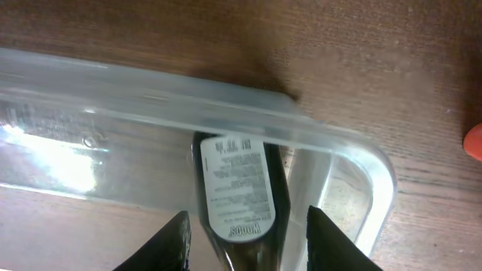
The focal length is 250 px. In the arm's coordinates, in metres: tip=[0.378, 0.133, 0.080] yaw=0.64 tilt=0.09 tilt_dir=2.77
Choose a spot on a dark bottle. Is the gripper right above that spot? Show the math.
Dark bottle: pixel (243, 198)
Spot straight below the gripper: (242, 177)
Error right in the picture ≈ 0.001 m
Error up in the picture ≈ -0.009 m
Picture right, in the arm's axes = (cos(yaw), sin(yaw)) = (cos(0.64), sin(0.64)) = (0.802, 0.597)
Picture up, in the arm's axes = (-sin(yaw), cos(yaw)) = (-0.597, 0.802)
Move = error right × picture right + error up × picture up = 0.001 × (0.802, 0.597) + (-0.009) × (-0.597, 0.802) = (0.006, -0.007) m
New position = tip + move = (0.378, 0.133) + (0.006, -0.007) = (0.384, 0.126) m
Length of the move = √(0.006² + (-0.007)²) = 0.009 m
Lined up (within 0.02 m)? 0.009 < 0.02, so yes
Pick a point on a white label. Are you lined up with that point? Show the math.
White label: pixel (242, 213)
Spot straight below the gripper: (242, 177)
Error right in the picture ≈ 0.001 m
Error up in the picture ≈ -0.016 m
Picture right, in the arm's axes = (cos(yaw), sin(yaw)) = (cos(0.64), sin(0.64)) = (0.802, 0.597)
Picture up, in the arm's axes = (-sin(yaw), cos(yaw)) = (-0.597, 0.802)
Move = error right × picture right + error up × picture up = 0.001 × (0.802, 0.597) + (-0.016) × (-0.597, 0.802) = (0.010, -0.012) m
New position = tip + move = (0.378, 0.133) + (0.010, -0.012) = (0.388, 0.121) m
Length of the move = √(0.010² + (-0.012)²) = 0.016 m
Lined up (within 0.02 m)? 0.016 < 0.02, so yes
